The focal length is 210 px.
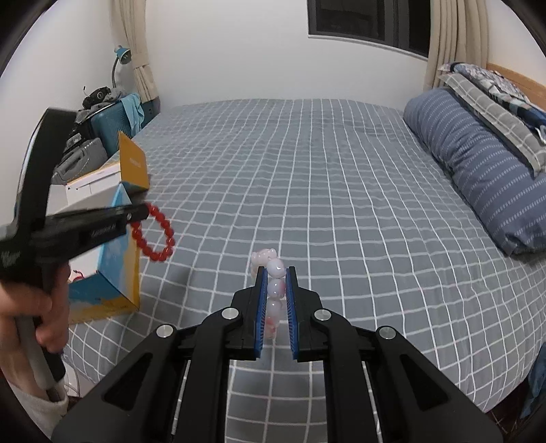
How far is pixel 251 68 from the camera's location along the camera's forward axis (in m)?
0.923

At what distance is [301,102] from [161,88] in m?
0.902

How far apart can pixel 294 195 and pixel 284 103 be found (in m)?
0.742

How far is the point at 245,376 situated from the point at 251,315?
205 millimetres

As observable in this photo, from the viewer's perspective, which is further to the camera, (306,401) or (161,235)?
(161,235)

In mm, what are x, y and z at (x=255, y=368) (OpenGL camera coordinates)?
(-29, -186, -219)

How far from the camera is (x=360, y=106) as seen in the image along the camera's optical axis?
3.016 ft

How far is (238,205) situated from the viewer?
460 millimetres

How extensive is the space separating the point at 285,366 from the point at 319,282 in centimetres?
13.7

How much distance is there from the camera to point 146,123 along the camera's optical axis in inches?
39.95

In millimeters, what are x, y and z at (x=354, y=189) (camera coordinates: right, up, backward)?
(193, 83, -507)

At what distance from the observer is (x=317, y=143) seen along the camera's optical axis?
711 mm

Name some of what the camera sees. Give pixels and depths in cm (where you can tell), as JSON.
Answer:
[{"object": "pale pink bracelet", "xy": [274, 289]}, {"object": "dark window", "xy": [368, 20]}, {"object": "bed", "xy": [341, 204], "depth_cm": 45.4}]

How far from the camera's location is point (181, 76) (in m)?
0.947

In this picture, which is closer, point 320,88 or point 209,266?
point 209,266

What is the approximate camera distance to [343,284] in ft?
1.002

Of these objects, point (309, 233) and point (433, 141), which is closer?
point (309, 233)

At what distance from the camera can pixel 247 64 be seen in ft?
2.982
